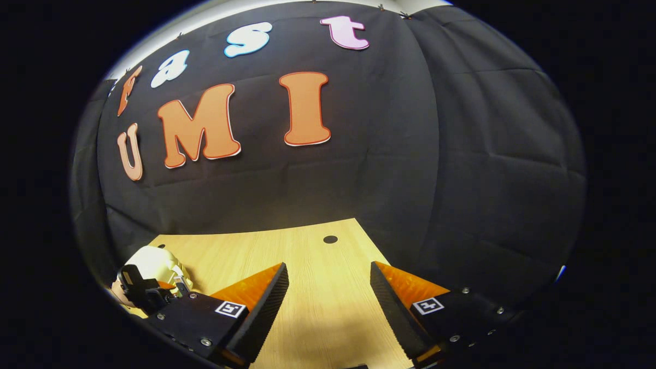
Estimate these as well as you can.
Please determine whether the point at (259, 234) is closer to the camera than the point at (290, 249). Write 1 for yes and 0 for no.
0
how far is it the point at (290, 249) to the point at (285, 142)
(Unit: mm) Number only.
434
Say the depth of the point at (256, 179). (Unit: mm) Number only.
630
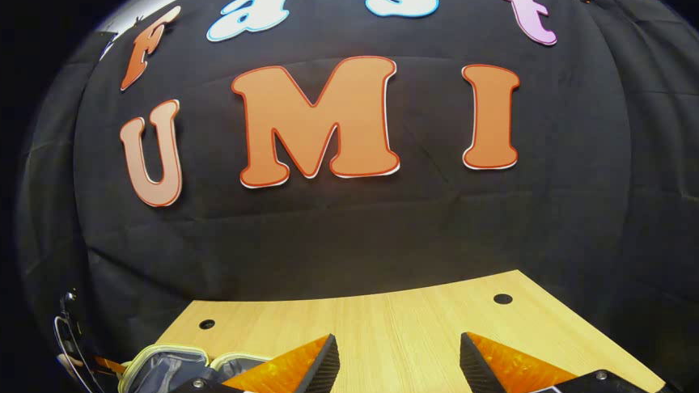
how far is it the table located at (398, 314) to the point at (456, 314)
(Unit: mm) Number only.
150
Say the depth of the point at (456, 314). (Unit: mm) Number only.
546
